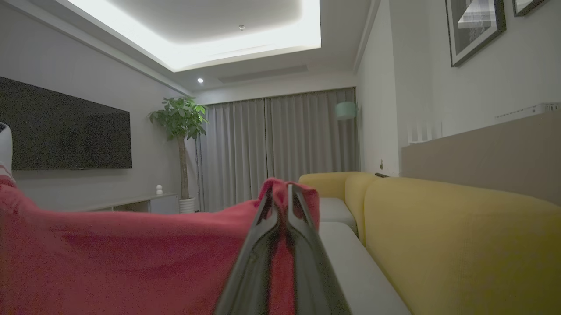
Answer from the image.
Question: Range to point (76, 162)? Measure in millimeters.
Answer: around 2044 mm

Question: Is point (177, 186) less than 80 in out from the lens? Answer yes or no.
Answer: no

